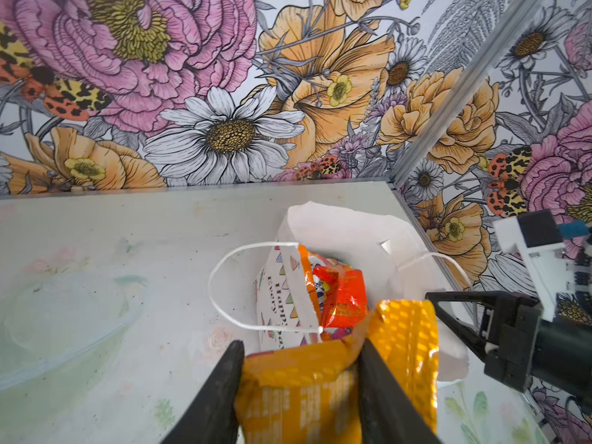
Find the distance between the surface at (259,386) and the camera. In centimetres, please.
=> approximately 7.7 centimetres
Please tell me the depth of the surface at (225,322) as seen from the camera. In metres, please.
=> approximately 0.450 metres
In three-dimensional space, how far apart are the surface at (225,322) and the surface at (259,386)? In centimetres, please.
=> approximately 40.8 centimetres
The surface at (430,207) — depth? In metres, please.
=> approximately 0.770 metres
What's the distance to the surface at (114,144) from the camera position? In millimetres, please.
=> approximately 481 millimetres
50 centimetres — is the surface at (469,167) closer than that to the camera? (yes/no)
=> no
